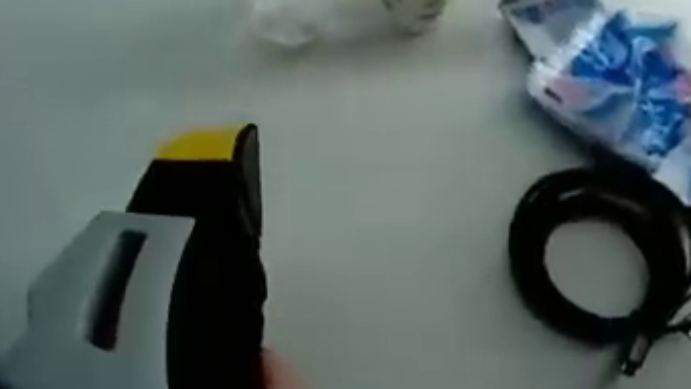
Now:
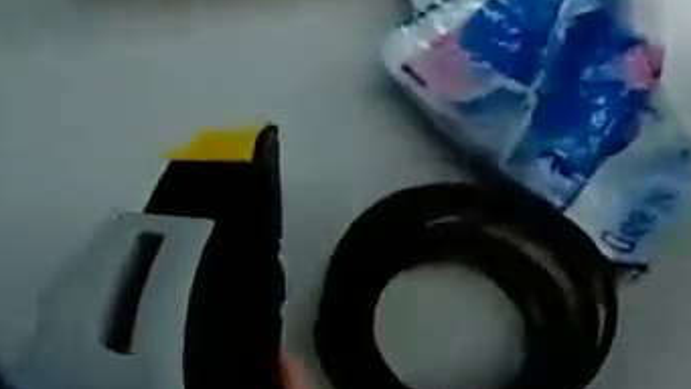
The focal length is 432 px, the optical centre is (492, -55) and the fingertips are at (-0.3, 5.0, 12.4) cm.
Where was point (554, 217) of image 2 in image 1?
[648, 181]
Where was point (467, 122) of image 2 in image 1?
[590, 124]
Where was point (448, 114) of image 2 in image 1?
[577, 120]
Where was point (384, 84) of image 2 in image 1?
[522, 109]
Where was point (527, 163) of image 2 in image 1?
[629, 148]
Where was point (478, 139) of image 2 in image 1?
[599, 134]
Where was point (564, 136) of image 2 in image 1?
[644, 132]
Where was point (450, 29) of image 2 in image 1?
[565, 68]
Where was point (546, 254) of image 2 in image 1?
[645, 208]
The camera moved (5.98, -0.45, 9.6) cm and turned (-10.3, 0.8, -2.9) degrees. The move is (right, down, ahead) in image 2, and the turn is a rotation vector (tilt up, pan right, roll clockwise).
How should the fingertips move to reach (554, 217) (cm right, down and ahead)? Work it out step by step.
Match in image 1: (648, 181)
Lens distortion: too large to triangulate
Depth by eye ≈ 14.5 cm
Right of the camera ≈ 2.5 cm
Down from the camera ≈ 10.8 cm
From the fingertips = (right, down, depth) − fingertips = (2.5, 10.8, 14.5) − (-0.3, 5.0, 12.4) = (2.8, 5.8, 2.1) cm
Between the fingers? no
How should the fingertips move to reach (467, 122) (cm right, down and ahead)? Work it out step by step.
Match in image 1: (590, 124)
Lens distortion: too large to triangulate
Depth by eye ≈ 15.1 cm
Right of the camera ≈ -0.9 cm
Down from the camera ≈ 6.6 cm
From the fingertips = (right, down, depth) − fingertips = (-0.9, 6.6, 15.1) − (-0.3, 5.0, 12.4) = (-0.6, 1.6, 2.7) cm
Between the fingers? no
